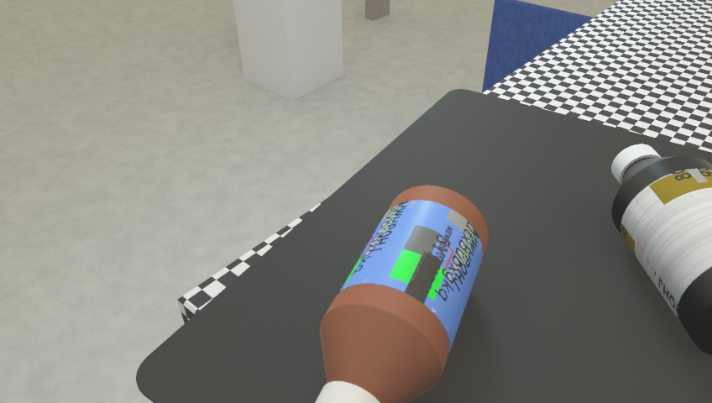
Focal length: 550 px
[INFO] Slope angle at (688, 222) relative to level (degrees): 41
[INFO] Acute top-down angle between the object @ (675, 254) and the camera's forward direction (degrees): 3
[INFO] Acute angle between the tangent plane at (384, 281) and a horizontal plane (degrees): 8
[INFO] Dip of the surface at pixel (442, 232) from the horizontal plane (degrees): 21
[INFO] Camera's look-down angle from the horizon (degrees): 38
